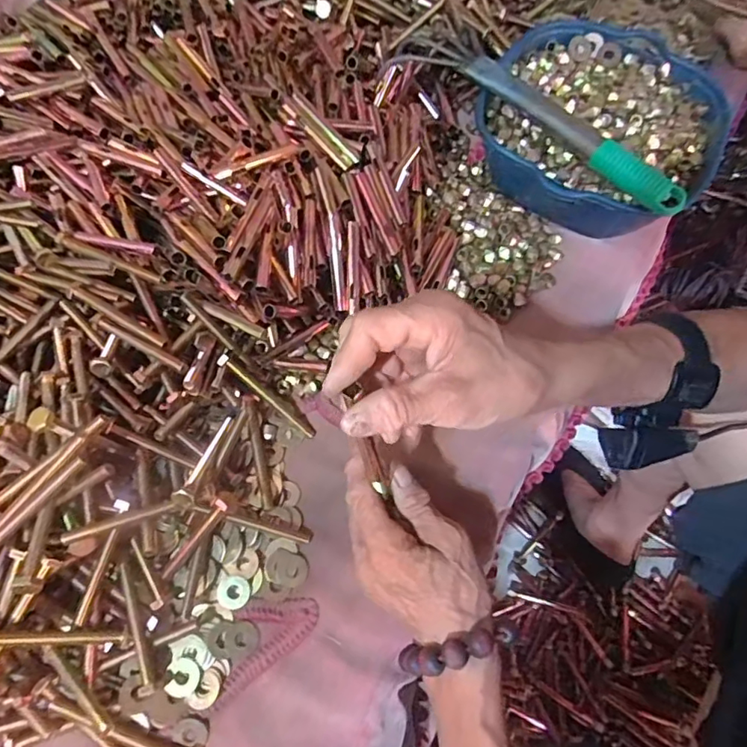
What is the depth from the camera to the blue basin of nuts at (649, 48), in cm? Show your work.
Edge pixels: (475, 122), (733, 122)
True size across the view ~ 26.7 cm
Apparent size = 733 - 475 = 258 px
Focal length ~ 530 px
Distance from the camera = focal length * true size / apparent size = 530 * 26.7 / 258 = 54.8 cm
